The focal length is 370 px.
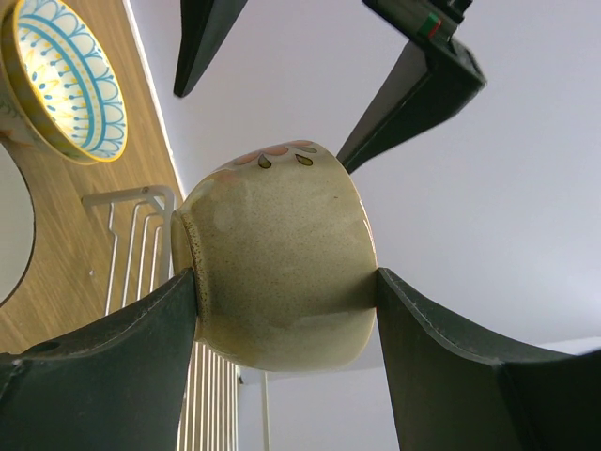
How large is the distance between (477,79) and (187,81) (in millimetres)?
127

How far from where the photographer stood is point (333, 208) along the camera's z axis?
0.474 ft

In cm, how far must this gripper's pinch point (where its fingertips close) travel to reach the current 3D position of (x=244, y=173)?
4.6

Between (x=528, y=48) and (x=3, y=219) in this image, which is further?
(x=528, y=48)

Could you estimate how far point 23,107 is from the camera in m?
0.232

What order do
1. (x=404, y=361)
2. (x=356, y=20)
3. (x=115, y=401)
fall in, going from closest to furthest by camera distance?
(x=115, y=401) → (x=404, y=361) → (x=356, y=20)

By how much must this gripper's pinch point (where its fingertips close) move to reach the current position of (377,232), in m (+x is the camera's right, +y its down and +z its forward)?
(0.150, -0.010, 0.568)

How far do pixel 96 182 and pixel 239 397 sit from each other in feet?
2.092

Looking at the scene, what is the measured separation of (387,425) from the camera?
73.4cm

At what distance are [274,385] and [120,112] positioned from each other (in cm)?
71.9

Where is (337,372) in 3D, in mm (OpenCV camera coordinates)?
(82, 345, 875)

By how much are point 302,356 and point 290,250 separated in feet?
0.136

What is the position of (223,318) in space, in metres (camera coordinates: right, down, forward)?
(-0.030, 0.034, 0.138)

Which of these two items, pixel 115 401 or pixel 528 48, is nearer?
pixel 115 401

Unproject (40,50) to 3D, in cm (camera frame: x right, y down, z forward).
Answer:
(-21.1, -14.3, 29.4)

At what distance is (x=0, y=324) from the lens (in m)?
0.257

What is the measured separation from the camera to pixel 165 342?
10.8 cm

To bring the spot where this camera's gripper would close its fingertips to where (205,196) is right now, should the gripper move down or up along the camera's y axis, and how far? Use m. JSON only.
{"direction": "up", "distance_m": 0.032}

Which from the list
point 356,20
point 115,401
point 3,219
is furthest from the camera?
point 356,20

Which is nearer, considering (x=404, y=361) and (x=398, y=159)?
(x=404, y=361)

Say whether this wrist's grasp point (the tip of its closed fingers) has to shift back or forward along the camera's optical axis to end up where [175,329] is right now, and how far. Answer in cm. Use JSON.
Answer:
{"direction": "back", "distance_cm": 3.3}

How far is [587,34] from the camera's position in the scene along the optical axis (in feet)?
1.846

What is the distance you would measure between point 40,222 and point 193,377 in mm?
361

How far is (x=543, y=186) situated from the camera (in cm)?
67.6

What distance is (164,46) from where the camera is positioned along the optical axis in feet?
1.881

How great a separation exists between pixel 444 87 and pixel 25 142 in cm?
27.9

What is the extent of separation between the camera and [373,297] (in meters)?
0.142
